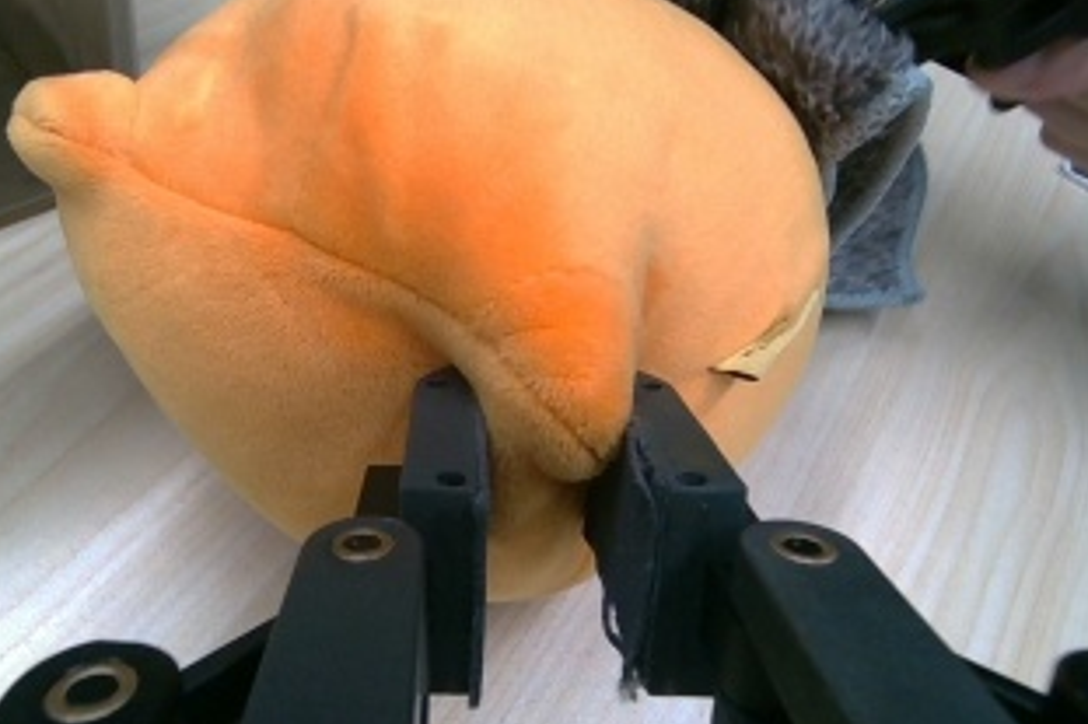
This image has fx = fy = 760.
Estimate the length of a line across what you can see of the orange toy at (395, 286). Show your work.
True size: about 12.0 cm
Opposite edges: (161, 404), (777, 96)
Apparent size = sqrt((777 - 161)^2 + (404 - 96)^2) = 689 px
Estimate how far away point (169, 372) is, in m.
0.120
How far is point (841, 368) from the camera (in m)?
0.230
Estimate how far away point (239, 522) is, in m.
0.168
